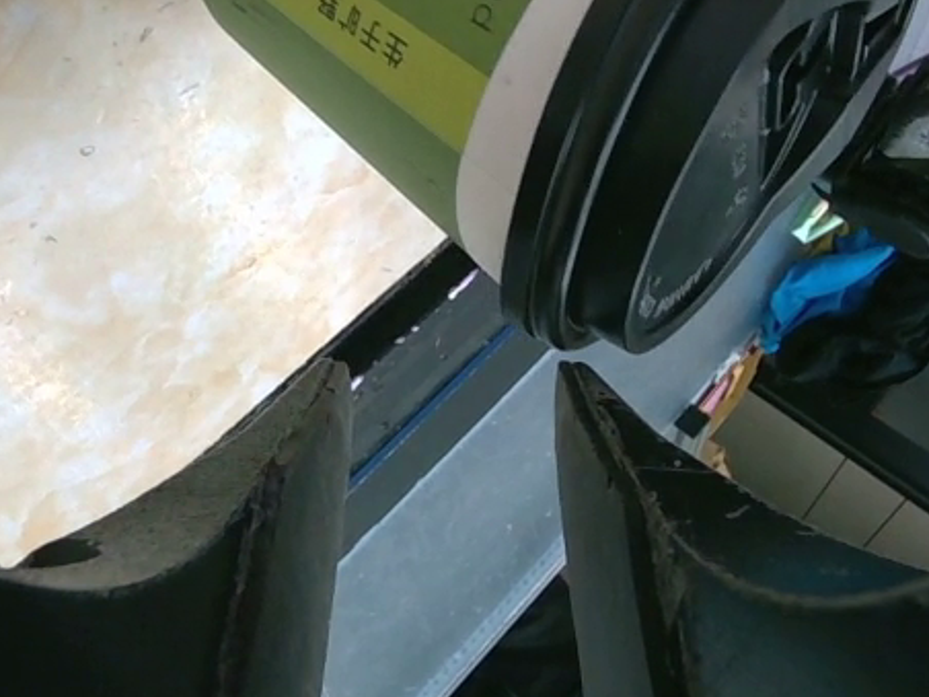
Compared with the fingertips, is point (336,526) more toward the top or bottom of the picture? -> bottom
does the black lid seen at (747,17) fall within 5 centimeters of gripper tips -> no
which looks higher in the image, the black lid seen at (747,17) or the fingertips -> the black lid seen at (747,17)
